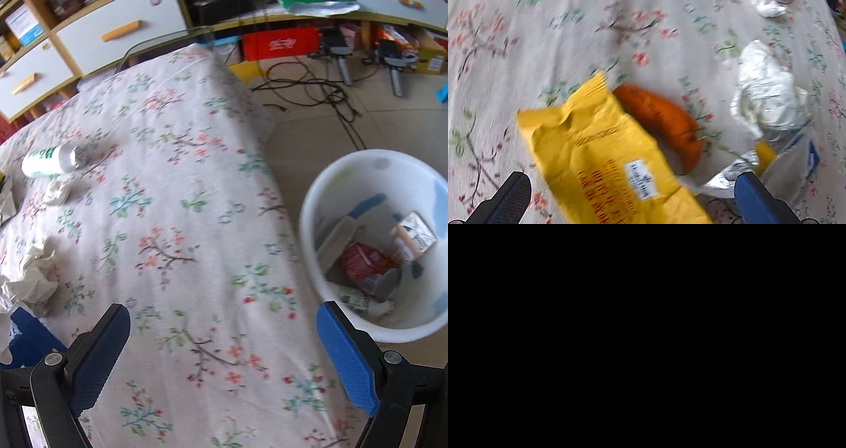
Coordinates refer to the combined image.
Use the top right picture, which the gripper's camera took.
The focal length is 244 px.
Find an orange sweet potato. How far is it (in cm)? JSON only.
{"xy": [661, 118], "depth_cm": 14.7}
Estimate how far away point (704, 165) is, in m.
0.165
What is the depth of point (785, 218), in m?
0.066
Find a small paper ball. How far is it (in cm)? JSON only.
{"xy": [764, 1], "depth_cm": 21.5}
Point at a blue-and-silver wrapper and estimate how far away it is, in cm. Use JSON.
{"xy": [796, 162], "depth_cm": 13.5}
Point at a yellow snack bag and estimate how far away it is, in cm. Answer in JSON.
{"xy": [617, 186], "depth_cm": 12.1}
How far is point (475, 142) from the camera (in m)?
0.122
